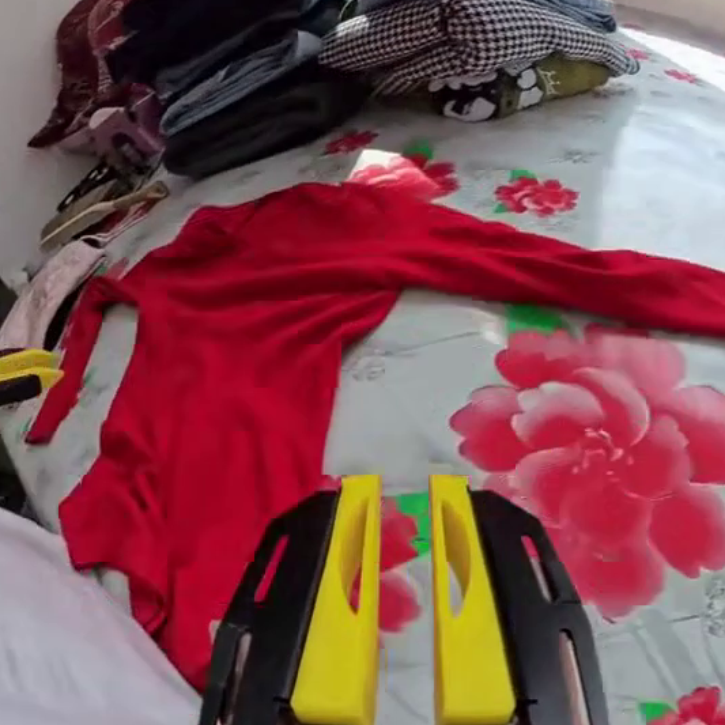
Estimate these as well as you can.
How far is pixel [551, 633] from where the picture was taken in m? Number only. Answer: 0.054
Which object, pixel [146, 225] or pixel [295, 615], has more distance to the camera? Answer: pixel [146, 225]
Where along the depth axis is pixel [540, 261], counting from the camera in m? Number only. Answer: 0.305
Say how far pixel [295, 615] is from pixel [495, 461]. In m, please. Number only. Answer: 0.214
Less than 0.15 m between the lens and pixel [495, 461]? Answer: No
camera to pixel [214, 388] distance pls
In m, please. Number only. Answer: 0.379
